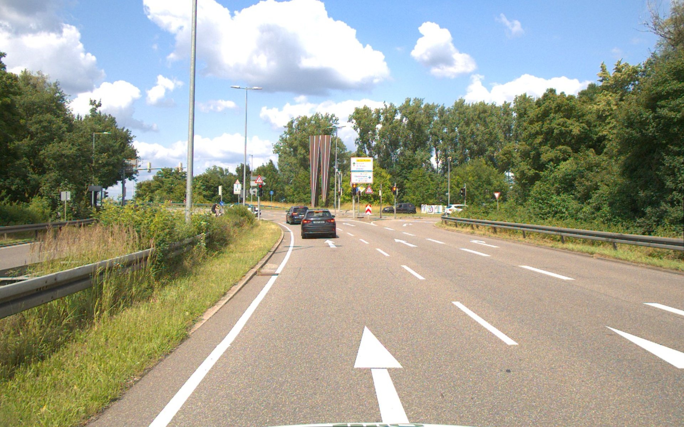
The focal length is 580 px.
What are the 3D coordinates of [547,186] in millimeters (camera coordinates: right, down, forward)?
(11326, -1244, 32605)

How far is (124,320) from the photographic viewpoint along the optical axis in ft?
23.1

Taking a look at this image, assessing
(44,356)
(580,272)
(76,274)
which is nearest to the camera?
(44,356)

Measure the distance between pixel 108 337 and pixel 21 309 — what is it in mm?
1066

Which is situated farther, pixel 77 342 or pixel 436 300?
pixel 436 300

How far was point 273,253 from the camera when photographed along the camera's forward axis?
736 inches

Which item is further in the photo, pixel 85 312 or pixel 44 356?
pixel 85 312

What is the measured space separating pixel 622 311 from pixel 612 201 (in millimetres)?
18088

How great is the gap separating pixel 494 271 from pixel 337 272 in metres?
3.79

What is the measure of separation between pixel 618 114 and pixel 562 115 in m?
22.3

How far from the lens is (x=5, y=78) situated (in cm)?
2761

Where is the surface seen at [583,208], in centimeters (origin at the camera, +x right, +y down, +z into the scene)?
(1163, -6, 2839)

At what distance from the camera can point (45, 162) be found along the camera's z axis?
43.4 meters

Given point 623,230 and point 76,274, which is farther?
point 623,230

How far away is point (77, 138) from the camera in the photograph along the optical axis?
45.1 m

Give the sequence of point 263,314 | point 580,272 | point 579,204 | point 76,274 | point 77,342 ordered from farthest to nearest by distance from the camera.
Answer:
point 579,204, point 580,272, point 263,314, point 76,274, point 77,342

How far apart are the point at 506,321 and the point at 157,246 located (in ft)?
19.7

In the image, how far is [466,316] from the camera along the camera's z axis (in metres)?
8.14

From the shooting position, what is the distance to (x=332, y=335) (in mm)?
7144

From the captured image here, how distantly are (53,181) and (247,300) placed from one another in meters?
38.1

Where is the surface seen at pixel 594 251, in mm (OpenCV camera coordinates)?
(8256, 1307, 19235)

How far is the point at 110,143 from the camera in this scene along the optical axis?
61.8 meters

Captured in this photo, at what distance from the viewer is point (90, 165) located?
4633cm
